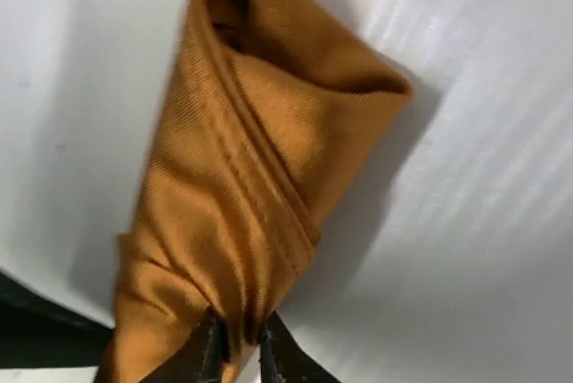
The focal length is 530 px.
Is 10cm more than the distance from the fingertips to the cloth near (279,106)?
Yes

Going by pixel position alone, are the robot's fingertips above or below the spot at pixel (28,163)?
Below

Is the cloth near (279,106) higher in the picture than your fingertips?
Yes

